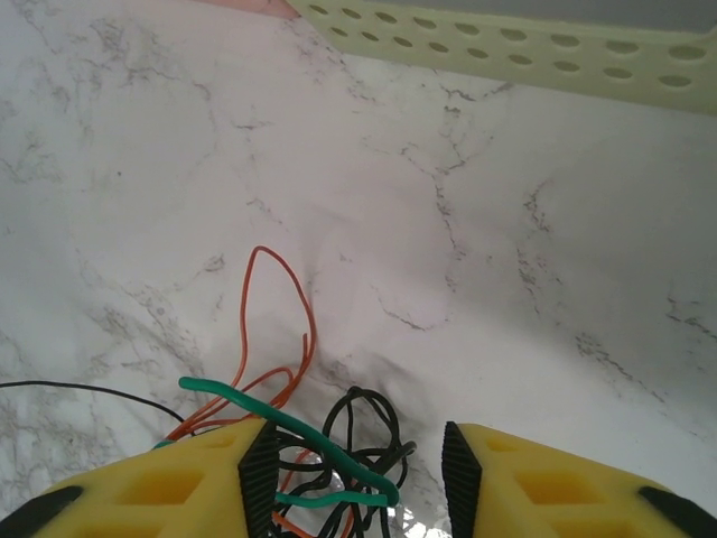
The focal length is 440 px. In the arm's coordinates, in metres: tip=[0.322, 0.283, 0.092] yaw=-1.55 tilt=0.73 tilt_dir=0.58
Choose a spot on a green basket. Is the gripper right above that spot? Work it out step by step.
Green basket: pixel (658, 67)
Where the gripper would land: (453, 397)
Offset right in the image ≈ 0.068 m
Offset up in the image ≈ 0.094 m
Image right, in the arm's axes = (cos(yaw), sin(yaw)) = (cos(-1.55), sin(-1.55)) = (0.021, -1.000)
Image up, in the arm's axes = (-sin(yaw), cos(yaw)) = (1.000, 0.021)
Move = offset right × image right + offset up × image up = 0.068 × (0.021, -1.000) + 0.094 × (1.000, 0.021) = (0.095, -0.066) m
New position = tip + move = (0.322, 0.283) + (0.095, -0.066) = (0.417, 0.217) m
Distance to move = √(0.095² + (-0.066)²) = 0.116 m
Lined up (within 0.02 m)? 0.116 ≥ 0.02, so no
